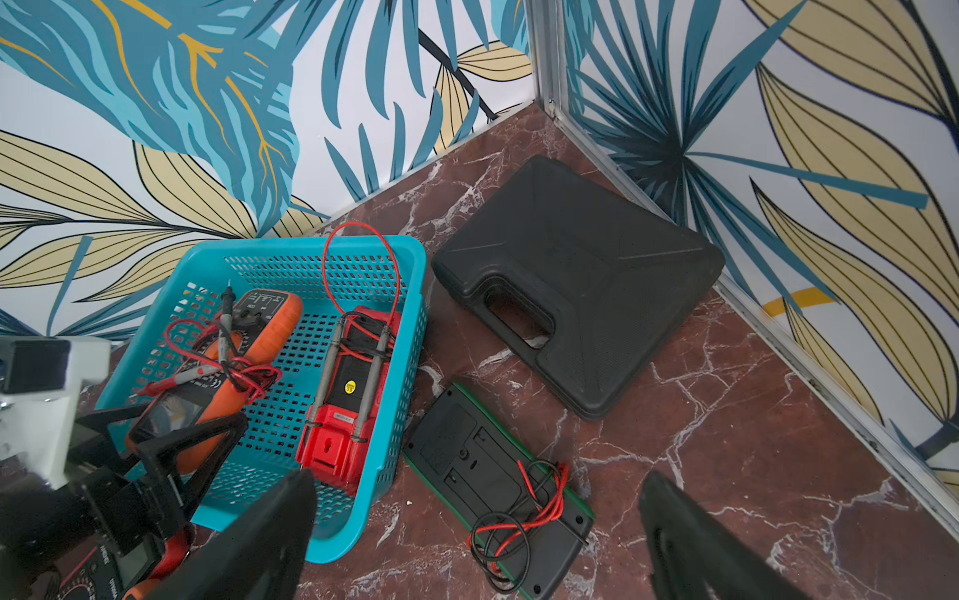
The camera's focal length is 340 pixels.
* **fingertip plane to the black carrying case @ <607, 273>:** 23.2 cm.
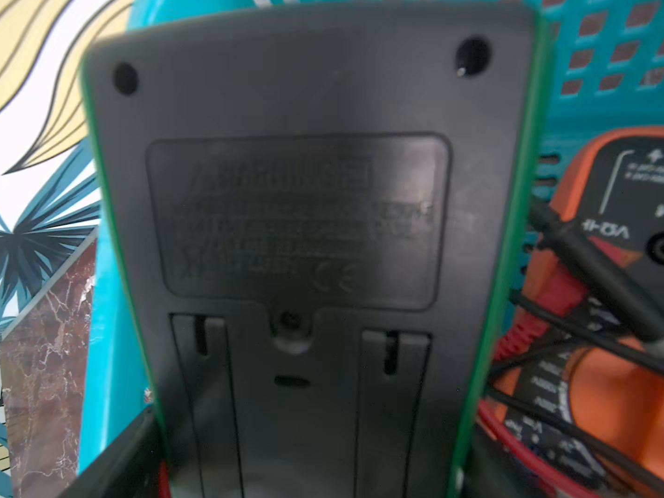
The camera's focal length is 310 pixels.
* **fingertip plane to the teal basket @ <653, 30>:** 4.5 cm.
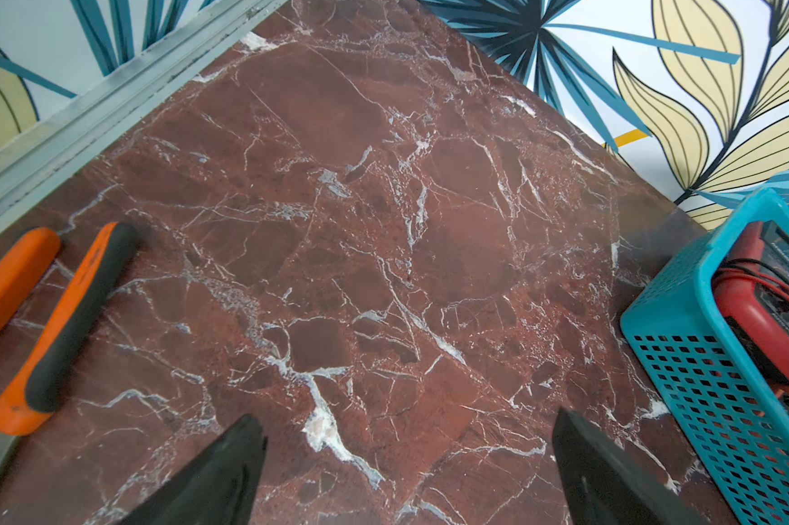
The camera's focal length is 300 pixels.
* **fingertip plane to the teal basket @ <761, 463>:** 9.4 cm.
